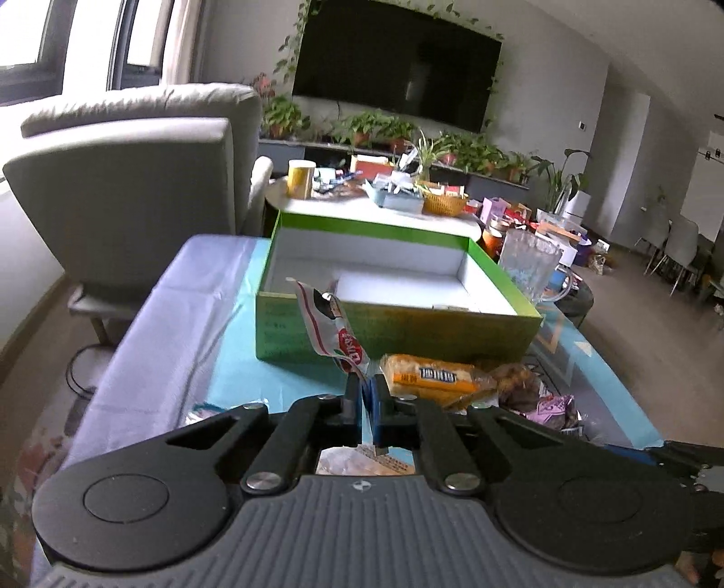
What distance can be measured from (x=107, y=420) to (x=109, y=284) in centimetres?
77.3

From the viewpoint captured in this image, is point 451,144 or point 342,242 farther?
point 451,144

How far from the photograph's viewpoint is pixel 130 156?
1.455ft

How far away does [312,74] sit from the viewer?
2.054 metres

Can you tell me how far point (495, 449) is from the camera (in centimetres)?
7.2

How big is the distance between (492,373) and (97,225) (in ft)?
2.582

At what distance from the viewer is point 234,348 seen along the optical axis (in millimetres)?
291

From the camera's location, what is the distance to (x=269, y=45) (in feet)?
6.108

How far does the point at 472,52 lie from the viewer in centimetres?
206.7

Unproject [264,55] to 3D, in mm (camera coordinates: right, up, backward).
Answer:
(-710, 1810, -1903)

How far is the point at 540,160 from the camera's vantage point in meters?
2.624

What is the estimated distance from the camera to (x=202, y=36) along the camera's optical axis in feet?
5.181

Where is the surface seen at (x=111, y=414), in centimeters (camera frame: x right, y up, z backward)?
(-19.1, -8.4, -19.7)

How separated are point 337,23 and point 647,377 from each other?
9.935 ft

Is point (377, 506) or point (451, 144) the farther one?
point (451, 144)

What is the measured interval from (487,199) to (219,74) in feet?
7.538

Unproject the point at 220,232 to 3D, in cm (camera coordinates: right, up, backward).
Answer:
(-29.9, 15.3, -66.3)

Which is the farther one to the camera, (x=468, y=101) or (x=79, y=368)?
(x=468, y=101)

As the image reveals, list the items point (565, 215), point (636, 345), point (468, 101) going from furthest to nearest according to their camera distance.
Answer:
point (565, 215), point (468, 101), point (636, 345)

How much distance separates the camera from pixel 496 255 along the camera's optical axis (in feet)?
3.592

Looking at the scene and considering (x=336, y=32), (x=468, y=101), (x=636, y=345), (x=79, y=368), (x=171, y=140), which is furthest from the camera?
(x=468, y=101)

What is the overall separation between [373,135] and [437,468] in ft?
8.569
